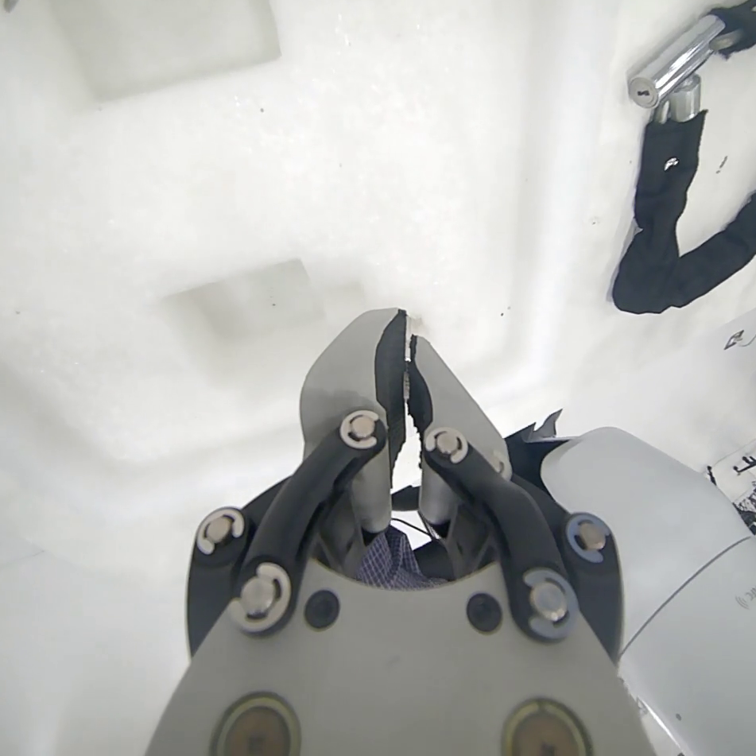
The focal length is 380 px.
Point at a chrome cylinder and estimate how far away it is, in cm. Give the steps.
Pixel: (682, 57)
Opposite edges: (633, 101), (721, 20)
Apparent size = √((721 - 633)² + (101 - 20)²) = 120 px
Real size ≈ 5.3 cm
Distance from the camera = focal length · real size / apparent size = 380 · 5.3 / 120 = 16.8 cm
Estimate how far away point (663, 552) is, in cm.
37.6
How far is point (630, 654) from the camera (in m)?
0.363
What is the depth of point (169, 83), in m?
0.111
